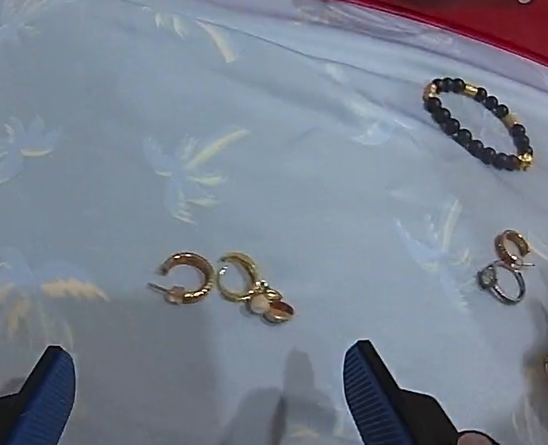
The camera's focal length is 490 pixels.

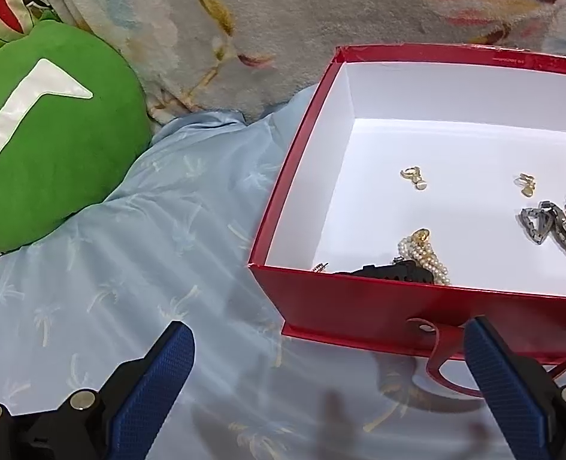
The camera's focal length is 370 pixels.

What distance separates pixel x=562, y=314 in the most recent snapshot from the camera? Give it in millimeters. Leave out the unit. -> 139
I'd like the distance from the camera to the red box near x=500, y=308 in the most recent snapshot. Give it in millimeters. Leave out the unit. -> 152
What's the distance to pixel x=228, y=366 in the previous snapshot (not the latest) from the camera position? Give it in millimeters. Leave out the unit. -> 145
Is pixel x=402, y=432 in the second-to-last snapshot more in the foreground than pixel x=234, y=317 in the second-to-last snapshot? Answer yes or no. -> Yes.
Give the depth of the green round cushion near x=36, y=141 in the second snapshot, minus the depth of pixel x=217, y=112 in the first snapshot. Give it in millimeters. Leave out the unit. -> 175
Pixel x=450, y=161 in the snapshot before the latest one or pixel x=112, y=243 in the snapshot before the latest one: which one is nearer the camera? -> pixel x=112, y=243 in the snapshot before the latest one
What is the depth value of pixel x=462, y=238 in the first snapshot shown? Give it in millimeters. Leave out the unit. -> 198
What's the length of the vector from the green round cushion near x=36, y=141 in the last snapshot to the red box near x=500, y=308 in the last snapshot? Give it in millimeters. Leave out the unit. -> 496
